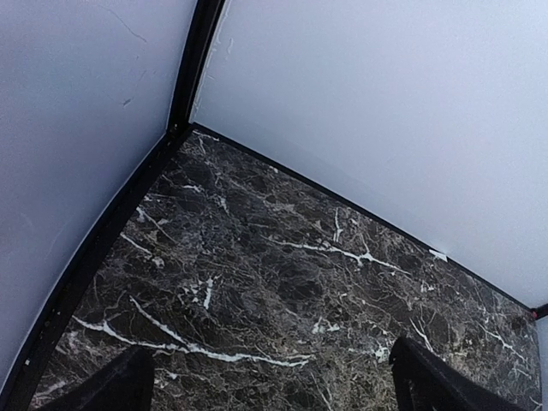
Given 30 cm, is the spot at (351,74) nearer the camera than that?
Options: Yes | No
No
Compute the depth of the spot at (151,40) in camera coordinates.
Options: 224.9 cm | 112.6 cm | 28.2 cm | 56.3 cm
28.2 cm
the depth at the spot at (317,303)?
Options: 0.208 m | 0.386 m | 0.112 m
0.386 m
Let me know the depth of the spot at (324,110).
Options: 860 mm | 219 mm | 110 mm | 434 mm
434 mm
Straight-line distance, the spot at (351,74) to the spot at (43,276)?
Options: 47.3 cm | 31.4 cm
47.3 cm
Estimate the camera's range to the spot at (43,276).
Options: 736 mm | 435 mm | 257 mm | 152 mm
257 mm
